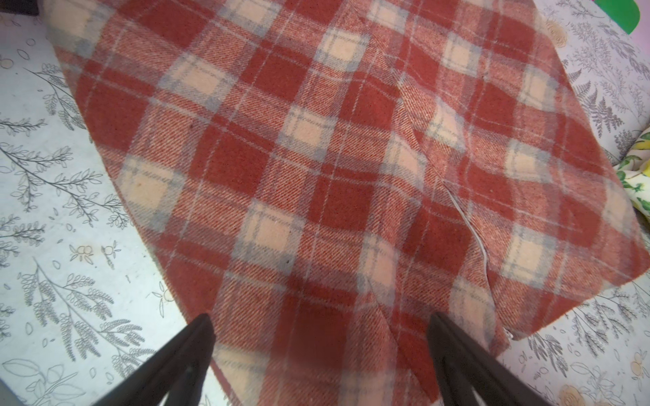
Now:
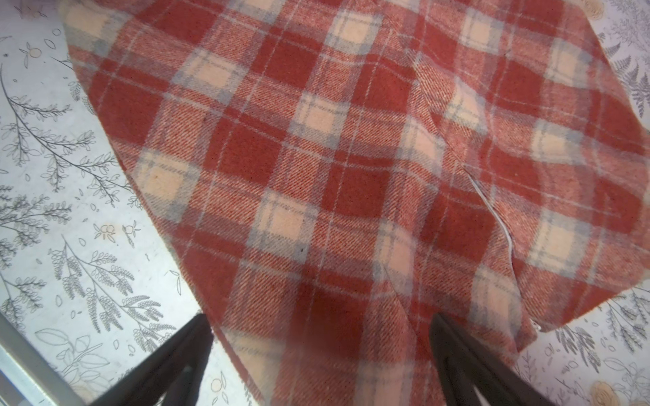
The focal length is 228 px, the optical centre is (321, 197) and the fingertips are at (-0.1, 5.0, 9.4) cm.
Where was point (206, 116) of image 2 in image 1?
[192, 123]
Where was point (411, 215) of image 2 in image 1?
[394, 228]
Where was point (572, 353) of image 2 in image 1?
[542, 359]
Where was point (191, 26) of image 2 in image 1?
[180, 28]
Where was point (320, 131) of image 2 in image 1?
[308, 144]
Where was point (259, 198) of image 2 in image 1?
[246, 208]
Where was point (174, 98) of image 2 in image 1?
[160, 103]
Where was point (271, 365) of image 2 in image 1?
[255, 378]
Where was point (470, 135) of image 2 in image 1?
[450, 152]
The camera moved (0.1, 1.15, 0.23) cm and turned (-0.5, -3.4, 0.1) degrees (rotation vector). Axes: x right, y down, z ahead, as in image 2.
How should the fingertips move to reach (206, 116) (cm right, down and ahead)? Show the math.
Match in image 1: (192, 123)
Lens distortion: small
With the camera's turn undone = (192, 123) rotated by (0.5, 3.4, -0.1) degrees = (209, 123)
Parallax in y = 123 - 116 = 7 px, too small to triangulate
Depth ≈ 17.1 cm
Right of the camera ≈ -8.6 cm
Down from the camera ≈ -5.7 cm
From the fingertips = (right, down, depth) - fingertips = (-8.6, -5.7, 17.1) - (-0.1, 5.0, 9.4) = (-8.5, -10.7, 7.7) cm
Is that point where the fingertips would close? no
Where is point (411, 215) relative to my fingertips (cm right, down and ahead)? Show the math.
Match in image 1: (394, 228)
Lens distortion: small, but non-square pixels can throw off triangulation
Depth ≈ 17.5 cm
Right of the camera ≈ 6.9 cm
Down from the camera ≈ 1.2 cm
From the fingertips = (right, down, depth) - fingertips = (6.9, 1.2, 17.5) - (-0.1, 5.0, 9.4) = (7.0, -3.8, 8.1) cm
Is that point where the fingertips would close? no
